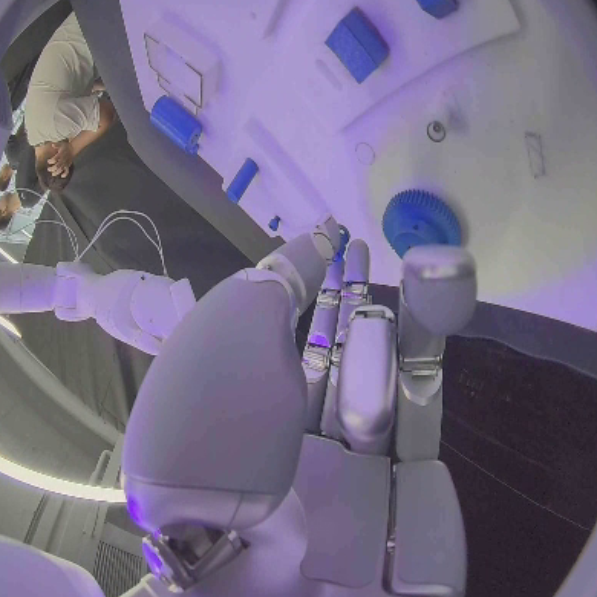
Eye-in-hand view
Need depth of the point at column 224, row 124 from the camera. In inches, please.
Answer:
approx. 7.6 inches
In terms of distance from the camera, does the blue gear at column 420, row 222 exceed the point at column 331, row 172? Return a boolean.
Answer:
false
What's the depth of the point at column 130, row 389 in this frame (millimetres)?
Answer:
approx. 1067 millimetres
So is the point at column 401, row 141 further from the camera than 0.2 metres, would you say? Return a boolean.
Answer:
false
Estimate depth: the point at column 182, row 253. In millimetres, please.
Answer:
approx. 928 millimetres
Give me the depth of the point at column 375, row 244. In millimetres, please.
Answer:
approx. 190 millimetres
